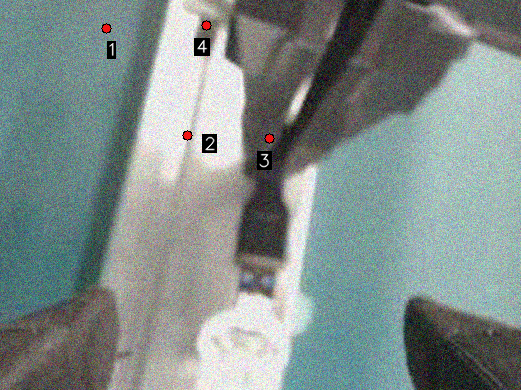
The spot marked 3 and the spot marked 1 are 14.1 cm apart.
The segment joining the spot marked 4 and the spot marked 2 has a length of 4.2 cm.
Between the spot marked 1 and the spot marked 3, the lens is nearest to the spot marked 3.
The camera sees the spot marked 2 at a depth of 37.1 cm.
